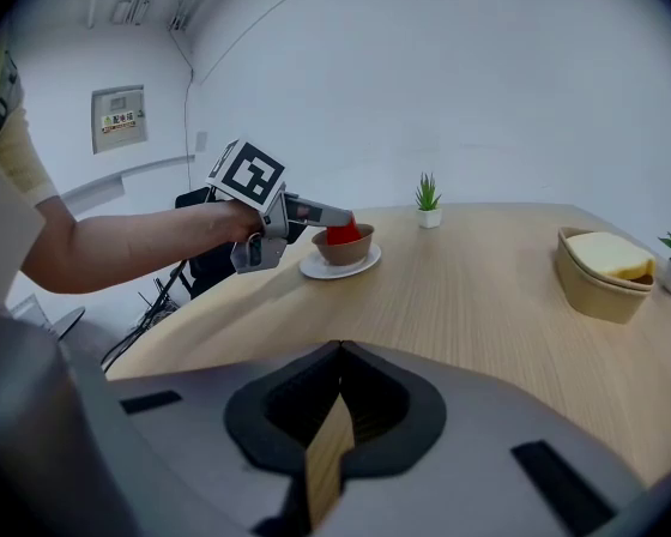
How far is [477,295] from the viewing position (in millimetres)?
184

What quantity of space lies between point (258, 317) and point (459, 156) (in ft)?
2.72

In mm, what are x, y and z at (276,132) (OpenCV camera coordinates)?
(-356, -788, 869)

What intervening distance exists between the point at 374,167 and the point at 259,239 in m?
0.71

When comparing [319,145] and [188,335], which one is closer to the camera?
[188,335]

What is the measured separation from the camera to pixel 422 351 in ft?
0.48

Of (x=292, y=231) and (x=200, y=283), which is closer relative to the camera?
(x=292, y=231)

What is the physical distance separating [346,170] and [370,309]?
0.78 metres

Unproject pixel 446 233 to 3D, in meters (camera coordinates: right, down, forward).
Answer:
(0.252, -0.078, 0.365)

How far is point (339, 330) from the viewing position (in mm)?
195

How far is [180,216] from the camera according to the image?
0.562 ft

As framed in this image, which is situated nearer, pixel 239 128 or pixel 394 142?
pixel 394 142

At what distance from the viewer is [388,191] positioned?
75.3 cm

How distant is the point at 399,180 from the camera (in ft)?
2.31

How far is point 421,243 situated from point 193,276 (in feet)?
5.61

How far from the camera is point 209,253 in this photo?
54.02 inches

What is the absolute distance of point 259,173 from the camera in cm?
17.0
